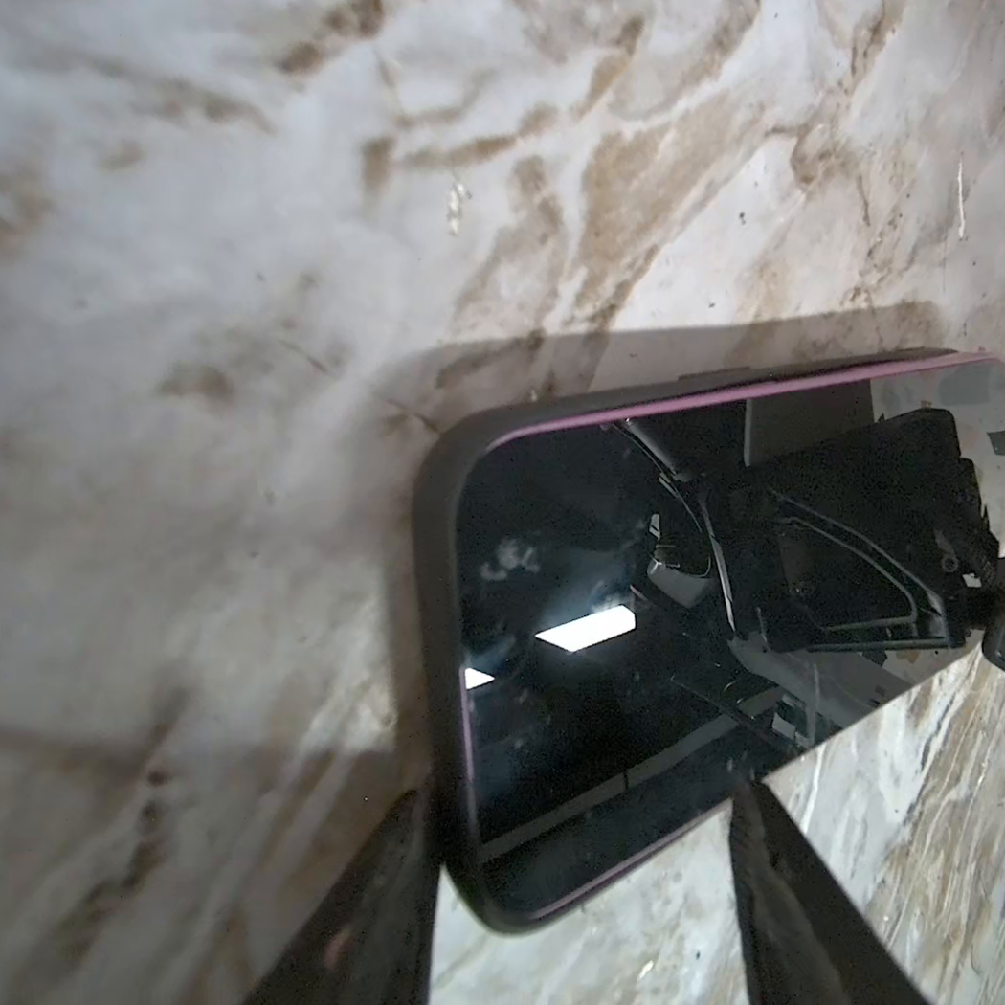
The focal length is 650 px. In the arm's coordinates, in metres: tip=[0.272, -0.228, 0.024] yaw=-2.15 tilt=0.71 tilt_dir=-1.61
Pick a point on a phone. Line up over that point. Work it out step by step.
Phone: at (672, 653)
Spot straight below the gripper: (561, 817)
Gap right in the picture ~ 0.022 m
Gap up in the picture ~ 0.019 m
Picture right, in the arm's axes = (cos(yaw), sin(yaw)) = (cos(-2.15), sin(-2.15)) = (-0.547, -0.837)
Picture up, in the arm's axes = (-sin(yaw), cos(yaw)) = (0.837, -0.547)
Move = gap right * picture right + gap up * picture up = 0.022 * (-0.547, -0.837) + 0.019 * (0.837, -0.547) = (0.004, -0.029) m
Target = tip + move = (0.272, -0.228) + (0.004, -0.029) = (0.276, -0.257) m
Distance to move = sqrt(0.004**2 + (-0.029)**2) = 0.029 m
Lined up already (within 0.02 m)? 0.029 >= 0.02, so no
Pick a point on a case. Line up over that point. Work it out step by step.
Case: at (437, 634)
Spot straight below the gripper: (561, 817)
Gap right in the picture ~ -0.017 m
Gap up in the picture ~ 0.030 m
Picture right, in the arm's axes = (cos(yaw), sin(yaw)) = (cos(-2.15), sin(-2.15)) = (-0.547, -0.837)
Picture up, in the arm's axes = (-sin(yaw), cos(yaw)) = (0.837, -0.547)
Move = gap right * picture right + gap up * picture up = -0.017 * (-0.547, -0.837) + 0.030 * (0.837, -0.547) = (0.034, -0.002) m
Target = tip + move = (0.272, -0.228) + (0.034, -0.002) = (0.306, -0.230) m
Distance to move = sqrt(0.034**2 + (-0.002)**2) = 0.034 m
Lined up already (within 0.02 m)? 0.034 >= 0.02, so no
